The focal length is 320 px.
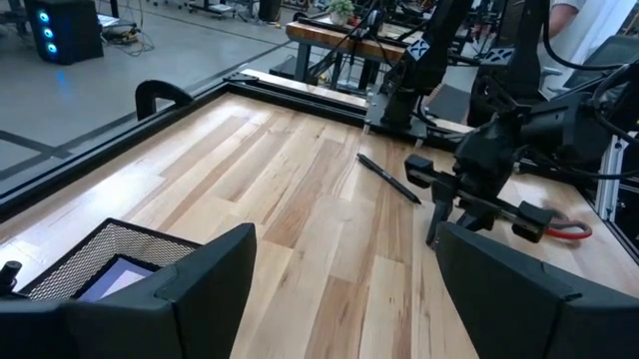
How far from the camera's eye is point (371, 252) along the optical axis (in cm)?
38.1

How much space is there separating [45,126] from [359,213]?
2.446 m

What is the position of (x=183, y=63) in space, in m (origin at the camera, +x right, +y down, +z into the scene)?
(-1.465, -1.261, 3.404)

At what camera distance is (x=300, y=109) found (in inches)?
27.39

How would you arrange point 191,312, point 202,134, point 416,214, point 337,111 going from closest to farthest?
point 191,312
point 416,214
point 202,134
point 337,111

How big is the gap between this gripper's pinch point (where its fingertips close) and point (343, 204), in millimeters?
339

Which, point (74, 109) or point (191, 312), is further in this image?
point (74, 109)

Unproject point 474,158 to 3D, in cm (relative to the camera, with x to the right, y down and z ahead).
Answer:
(18.4, -2.9, 38.7)

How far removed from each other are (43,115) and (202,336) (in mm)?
2811

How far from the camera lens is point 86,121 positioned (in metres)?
2.177

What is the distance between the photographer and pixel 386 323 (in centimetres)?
30.6

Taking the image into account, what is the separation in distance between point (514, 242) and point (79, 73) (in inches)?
138.13

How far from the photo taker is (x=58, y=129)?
203.8 cm

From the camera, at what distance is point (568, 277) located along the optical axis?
2.65 inches

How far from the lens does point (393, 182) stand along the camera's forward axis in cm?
50.8

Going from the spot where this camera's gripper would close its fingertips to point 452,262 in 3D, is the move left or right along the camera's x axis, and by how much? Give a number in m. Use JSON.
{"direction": "right", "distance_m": 0.029}

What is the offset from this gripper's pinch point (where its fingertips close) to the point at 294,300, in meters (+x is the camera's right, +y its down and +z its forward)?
(-0.036, 0.094, 0.199)

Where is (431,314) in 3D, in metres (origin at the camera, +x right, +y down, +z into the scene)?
(0.111, 0.133, 0.324)

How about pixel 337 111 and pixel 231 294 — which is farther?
pixel 337 111

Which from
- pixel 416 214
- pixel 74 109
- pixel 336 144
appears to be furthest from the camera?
pixel 74 109

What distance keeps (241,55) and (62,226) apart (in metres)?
4.046

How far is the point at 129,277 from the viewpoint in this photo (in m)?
0.276

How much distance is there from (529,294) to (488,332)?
0.020 m

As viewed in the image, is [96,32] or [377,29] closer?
[377,29]

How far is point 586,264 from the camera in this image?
0.432m

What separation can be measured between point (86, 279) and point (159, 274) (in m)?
0.271

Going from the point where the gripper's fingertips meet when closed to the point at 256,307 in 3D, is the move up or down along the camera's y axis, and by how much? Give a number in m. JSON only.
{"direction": "down", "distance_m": 0.096}
